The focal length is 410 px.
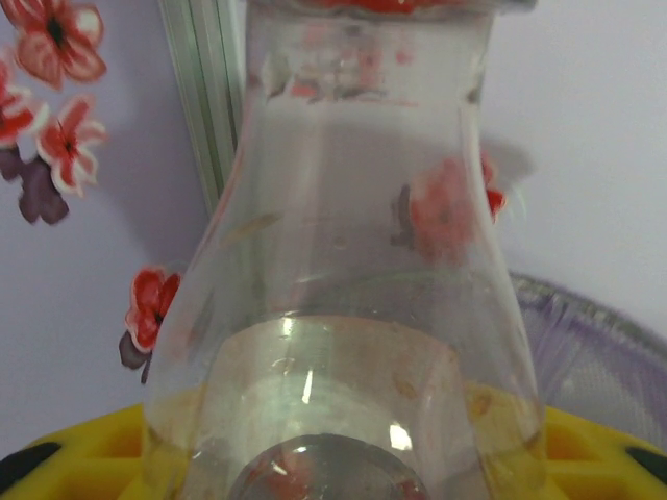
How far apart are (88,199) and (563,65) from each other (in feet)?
1.029

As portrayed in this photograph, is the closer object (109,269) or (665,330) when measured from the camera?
(109,269)

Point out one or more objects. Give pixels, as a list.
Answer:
- held bottle (354,261)

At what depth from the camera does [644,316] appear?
34.7 cm

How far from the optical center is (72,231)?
0.260 metres

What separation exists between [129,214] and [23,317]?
0.096 m

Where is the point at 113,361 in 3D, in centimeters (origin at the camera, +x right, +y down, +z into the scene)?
(-17.9, 9.1, 33.0)

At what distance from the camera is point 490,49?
26.0 cm

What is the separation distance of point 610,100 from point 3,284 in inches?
14.87

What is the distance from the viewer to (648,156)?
0.878 feet

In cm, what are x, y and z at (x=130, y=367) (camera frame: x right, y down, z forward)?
(-17.6, 10.2, 35.3)

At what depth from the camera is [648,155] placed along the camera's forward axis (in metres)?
0.267

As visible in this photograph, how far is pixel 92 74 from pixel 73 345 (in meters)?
0.182

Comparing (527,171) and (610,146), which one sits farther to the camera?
(527,171)

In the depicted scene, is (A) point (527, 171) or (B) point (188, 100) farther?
(B) point (188, 100)

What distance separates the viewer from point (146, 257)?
33.4cm

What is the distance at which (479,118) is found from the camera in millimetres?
292

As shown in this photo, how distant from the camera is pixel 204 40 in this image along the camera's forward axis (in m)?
0.299
